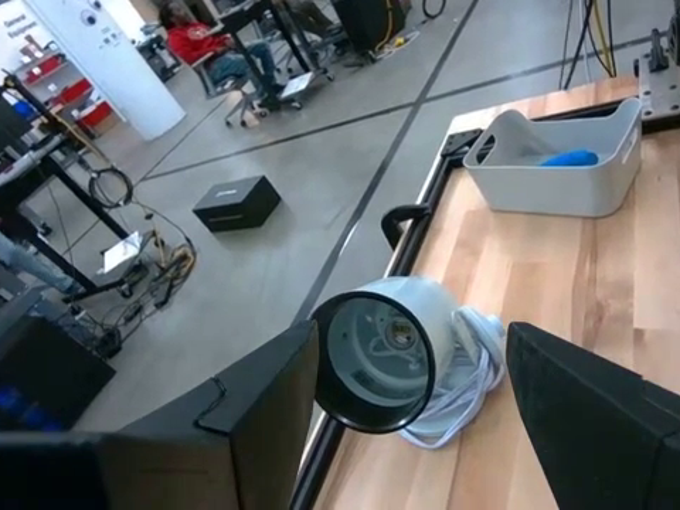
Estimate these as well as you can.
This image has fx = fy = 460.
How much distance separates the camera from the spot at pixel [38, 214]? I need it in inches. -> Approx. 185 inches.
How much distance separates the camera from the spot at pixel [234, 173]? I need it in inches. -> Approx. 147 inches.
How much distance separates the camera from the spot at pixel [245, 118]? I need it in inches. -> Approx. 185 inches.
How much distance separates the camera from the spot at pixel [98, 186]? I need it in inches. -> Approx. 133 inches.
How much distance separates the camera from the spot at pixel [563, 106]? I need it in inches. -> Approx. 29 inches.
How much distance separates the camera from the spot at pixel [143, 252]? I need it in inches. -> Approx. 128 inches.
